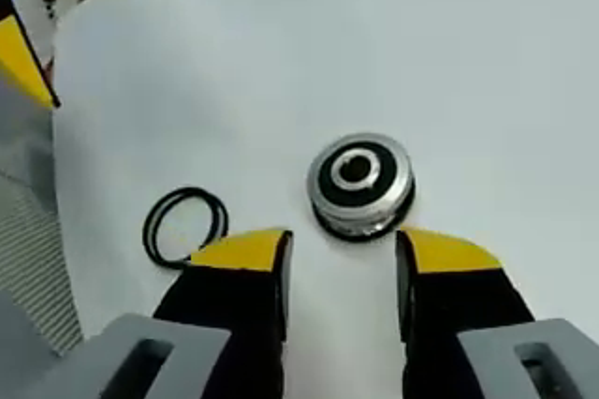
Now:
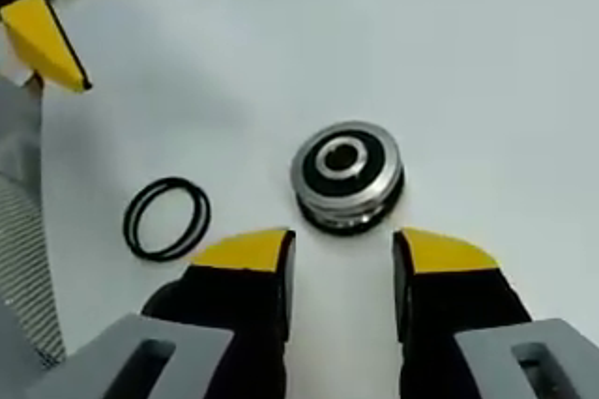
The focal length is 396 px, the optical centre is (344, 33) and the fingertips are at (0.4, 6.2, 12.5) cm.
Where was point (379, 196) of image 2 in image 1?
[391, 206]
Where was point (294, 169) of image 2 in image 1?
[310, 180]
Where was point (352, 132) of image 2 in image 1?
[365, 143]
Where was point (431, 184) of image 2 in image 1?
[440, 191]
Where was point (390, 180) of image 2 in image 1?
[402, 190]
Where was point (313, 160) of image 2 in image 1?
[328, 171]
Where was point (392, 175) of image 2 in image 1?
[404, 185]
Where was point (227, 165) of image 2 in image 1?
[239, 173]
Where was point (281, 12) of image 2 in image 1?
[287, 18]
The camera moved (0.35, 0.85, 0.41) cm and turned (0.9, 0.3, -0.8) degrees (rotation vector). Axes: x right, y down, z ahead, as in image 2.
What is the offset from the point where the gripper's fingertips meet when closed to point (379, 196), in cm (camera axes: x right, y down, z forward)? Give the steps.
Same point in image 1: (391, 206)
Lens distortion: too large to triangulate
Depth by eye: about 12.9 cm
Right of the camera: about 1.2 cm
Down from the camera: about 5.7 cm
Offset = (right, down, depth) - fingertips = (1.2, 5.7, 12.9) - (0.4, 6.2, 12.5) = (0.8, -0.5, 0.4) cm
Between the fingers? yes
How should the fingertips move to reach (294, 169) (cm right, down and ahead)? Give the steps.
Same point in image 1: (310, 180)
Lens distortion: small
Corrected for the turn = (310, 180) rotated by (-0.9, -0.3, 0.8) degrees = (306, 187)
Disparity in y = 187 - 169 = 18 px
Pixels from centre = 187 - 33 = 154 px
Depth = (focal length * move down - pixels from centre * move ahead) / disparity = (396 * 0.85 - 154 * 0.41) / 18 = (336.6 - 63.14) / 18 = 273.46 / 18 = 15.2 cm
Right of the camera: about -2.0 cm
Down from the camera: about 5.5 cm
Offset = (right, down, depth) - fingertips = (-2.0, 5.5, 15.2) - (0.4, 6.2, 12.5) = (-2.4, -0.7, 2.7) cm
Between the fingers? no
